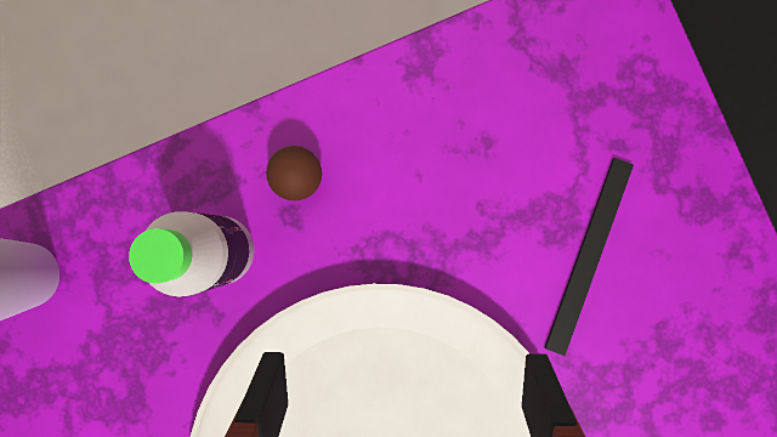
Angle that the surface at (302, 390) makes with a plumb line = 90 degrees
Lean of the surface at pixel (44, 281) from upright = 7 degrees
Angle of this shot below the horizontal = 88 degrees
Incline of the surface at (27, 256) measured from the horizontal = 83 degrees
